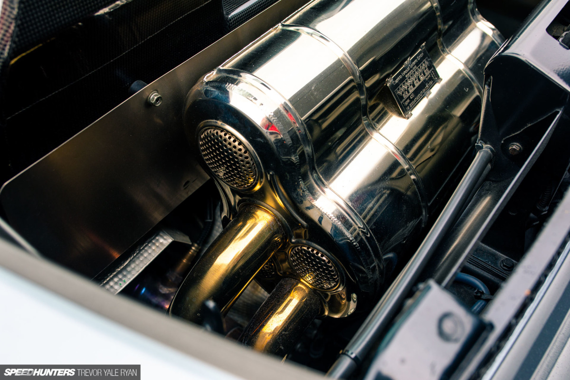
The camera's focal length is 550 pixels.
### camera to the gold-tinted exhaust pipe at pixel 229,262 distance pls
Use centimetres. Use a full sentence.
Seen from the camera, the gold-tinted exhaust pipe at pixel 229,262 lies at a depth of 66.9 cm.

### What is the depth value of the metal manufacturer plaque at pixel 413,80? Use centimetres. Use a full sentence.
The camera sees the metal manufacturer plaque at pixel 413,80 at a depth of 79.2 cm.

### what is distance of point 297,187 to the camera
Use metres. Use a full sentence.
Point 297,187 lies at roughly 0.672 m from the camera.

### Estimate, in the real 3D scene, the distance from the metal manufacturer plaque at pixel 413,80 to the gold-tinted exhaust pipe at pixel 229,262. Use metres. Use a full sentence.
As the crow flies, the metal manufacturer plaque at pixel 413,80 to the gold-tinted exhaust pipe at pixel 229,262 is 0.376 m.

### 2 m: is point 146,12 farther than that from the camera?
Nope.

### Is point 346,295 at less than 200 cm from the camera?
Yep.

